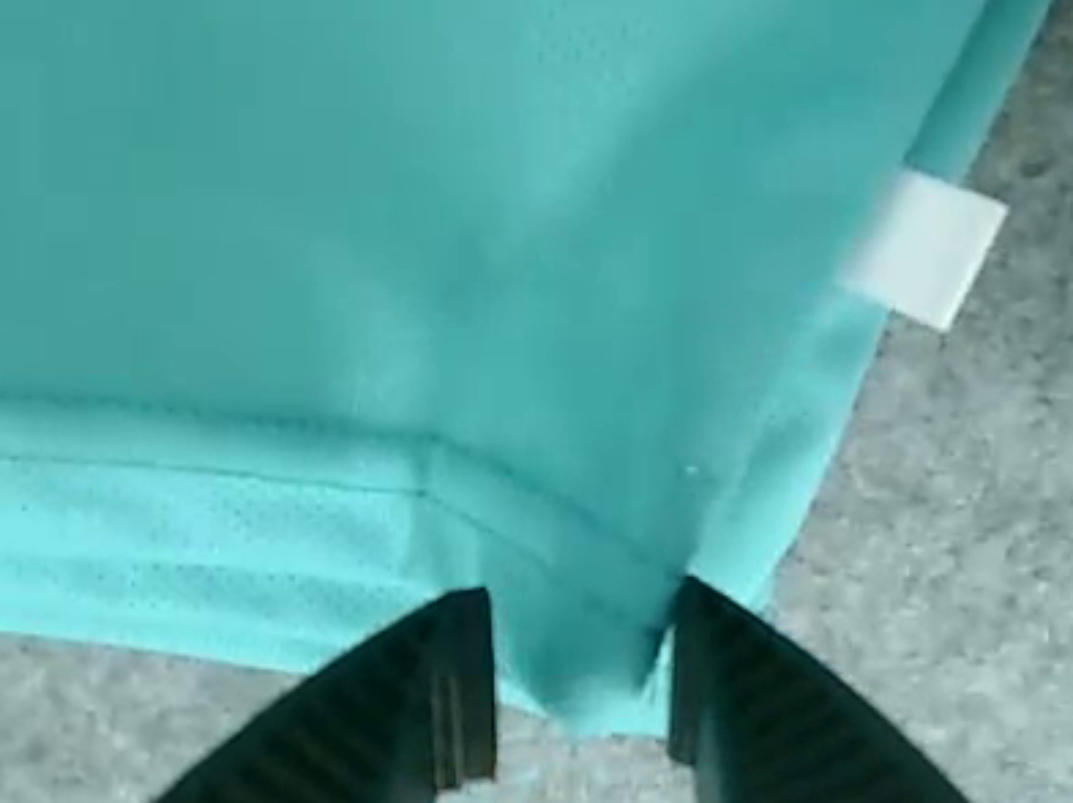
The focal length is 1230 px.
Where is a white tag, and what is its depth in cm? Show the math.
Location: (921, 255)
Opposite edges: (888, 311), (952, 184)
Apparent size = √((952 - 888)² + (311 - 184)²) = 142 px
Actual size ≈ 1.4 cm
Distance = focal length · actual size / apparent size = 1230 · 1.4 / 142 = 12.1 cm
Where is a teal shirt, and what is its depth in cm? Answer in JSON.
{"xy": [238, 167], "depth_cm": 12.0}
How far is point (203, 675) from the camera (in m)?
0.158
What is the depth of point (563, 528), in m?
0.134
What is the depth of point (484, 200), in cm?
12.4
